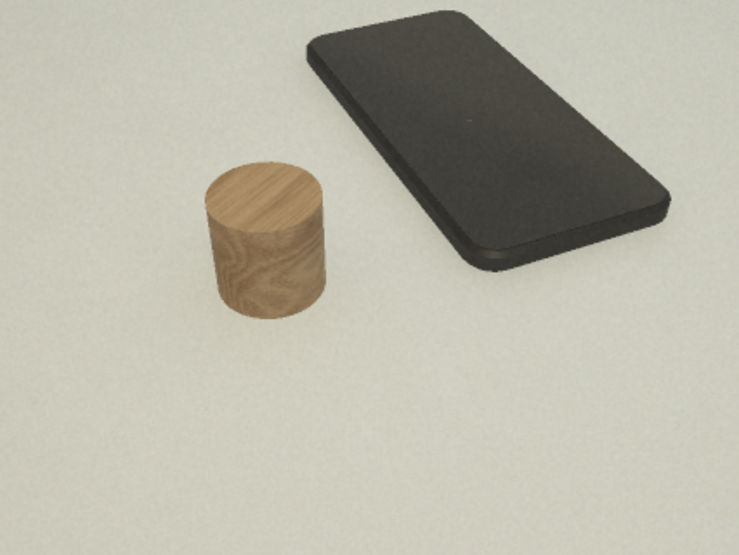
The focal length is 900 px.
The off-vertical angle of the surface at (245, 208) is 90 deg.
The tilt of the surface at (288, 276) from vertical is 0 deg.
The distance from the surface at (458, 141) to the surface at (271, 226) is 0.095 m.
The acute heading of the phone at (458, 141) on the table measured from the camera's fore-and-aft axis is 24 deg.
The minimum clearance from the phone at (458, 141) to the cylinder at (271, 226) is 0.039 m.
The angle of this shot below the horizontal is 42 deg.
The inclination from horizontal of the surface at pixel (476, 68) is 0 deg.
